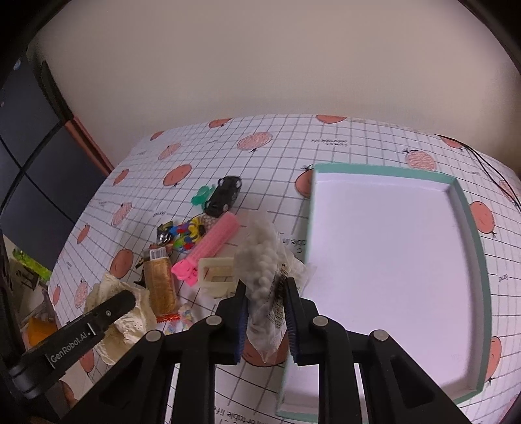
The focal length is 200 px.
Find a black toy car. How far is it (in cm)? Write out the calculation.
Position in the image: (223, 198)
Edge pixels: (215, 190), (234, 202)
Size in pixels = sqrt((234 - 215)^2 + (202 - 190)^2) = 22 px
True size: about 3.4 cm
Distance from the camera = focal length * true size / size in pixels = 200 * 3.4 / 22 = 30.9 cm
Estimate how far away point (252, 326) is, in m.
0.108
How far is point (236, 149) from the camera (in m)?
0.390
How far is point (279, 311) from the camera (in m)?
0.115
